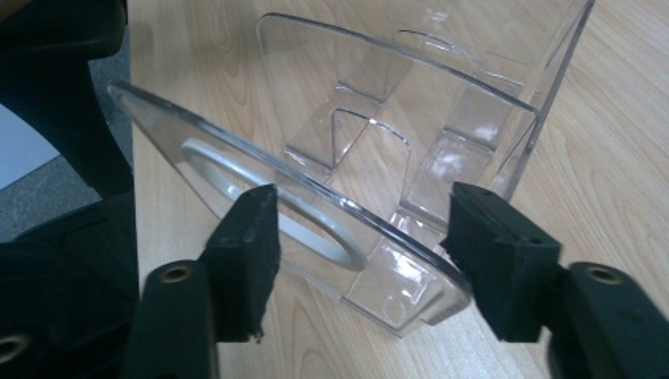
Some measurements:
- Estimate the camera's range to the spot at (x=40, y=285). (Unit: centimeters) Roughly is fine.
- roughly 29 centimeters
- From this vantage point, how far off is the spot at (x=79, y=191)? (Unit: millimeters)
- roughly 1004 millimeters
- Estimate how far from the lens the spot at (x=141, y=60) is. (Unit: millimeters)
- roughly 344 millimeters
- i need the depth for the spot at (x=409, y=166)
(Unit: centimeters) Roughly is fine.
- roughly 26 centimeters
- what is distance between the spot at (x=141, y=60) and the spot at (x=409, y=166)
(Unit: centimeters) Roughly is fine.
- roughly 29 centimeters
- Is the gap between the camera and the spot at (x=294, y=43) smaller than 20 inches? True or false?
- true
